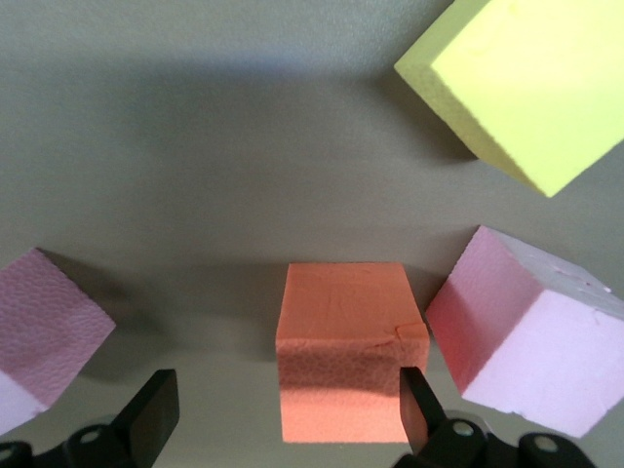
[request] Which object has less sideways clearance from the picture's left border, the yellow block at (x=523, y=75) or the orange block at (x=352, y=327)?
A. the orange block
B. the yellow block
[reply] A
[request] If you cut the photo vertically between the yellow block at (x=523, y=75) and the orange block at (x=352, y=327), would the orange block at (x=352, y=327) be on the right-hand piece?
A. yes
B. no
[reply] B
